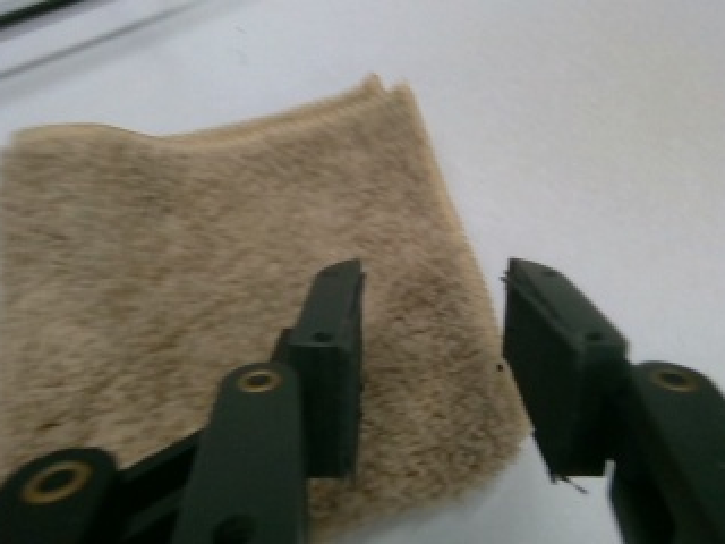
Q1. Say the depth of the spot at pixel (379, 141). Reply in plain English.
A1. 16.8 cm.

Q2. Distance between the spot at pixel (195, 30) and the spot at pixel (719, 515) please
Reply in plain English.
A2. 22.8 cm

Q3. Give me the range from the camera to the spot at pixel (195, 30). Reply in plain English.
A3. I'd say 20.7 cm.

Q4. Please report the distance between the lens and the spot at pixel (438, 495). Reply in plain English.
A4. Roughly 12.0 cm.

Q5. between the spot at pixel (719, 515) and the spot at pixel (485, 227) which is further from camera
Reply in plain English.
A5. The spot at pixel (485, 227) is the more distant one.

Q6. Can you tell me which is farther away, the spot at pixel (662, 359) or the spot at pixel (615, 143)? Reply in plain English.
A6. The spot at pixel (615, 143) is more distant.

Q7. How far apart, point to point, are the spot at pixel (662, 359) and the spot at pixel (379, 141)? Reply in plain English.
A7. 11.5 cm or so.

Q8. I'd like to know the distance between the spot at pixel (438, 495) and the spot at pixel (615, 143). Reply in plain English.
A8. My estimate is 15.2 cm.

